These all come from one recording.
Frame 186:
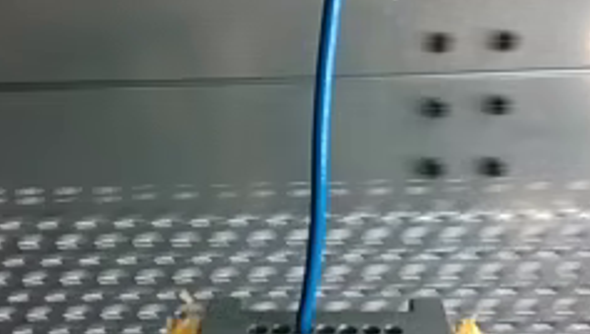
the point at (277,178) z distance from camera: 0.38 m
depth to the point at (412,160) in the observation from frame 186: 0.38 m
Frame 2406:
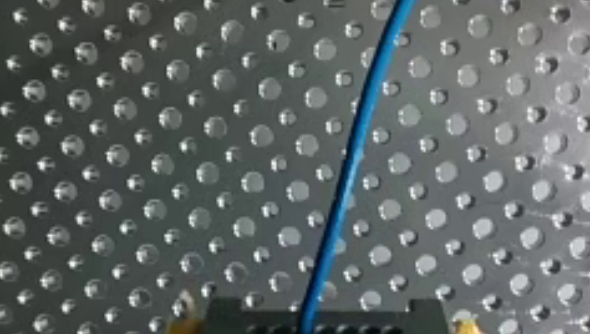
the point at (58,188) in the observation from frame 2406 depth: 0.33 m
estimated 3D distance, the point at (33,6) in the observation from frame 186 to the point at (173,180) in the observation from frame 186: 0.11 m
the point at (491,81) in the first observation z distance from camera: 0.37 m
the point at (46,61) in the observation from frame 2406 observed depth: 0.33 m
